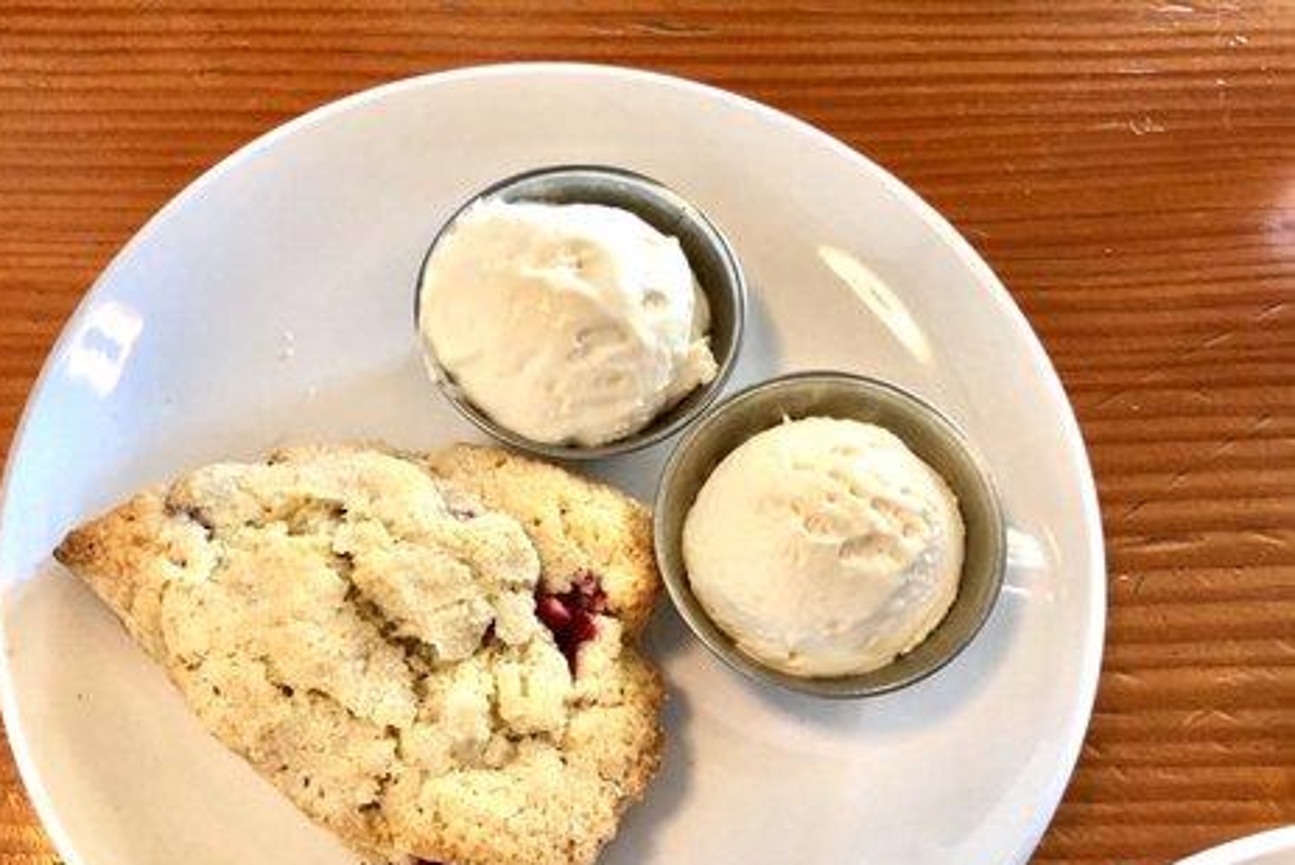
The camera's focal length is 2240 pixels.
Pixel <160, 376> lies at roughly forty-one centimetres from the camera.
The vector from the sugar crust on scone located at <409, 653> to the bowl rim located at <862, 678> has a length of eight centimetres.
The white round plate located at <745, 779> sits forty centimetres from the camera.
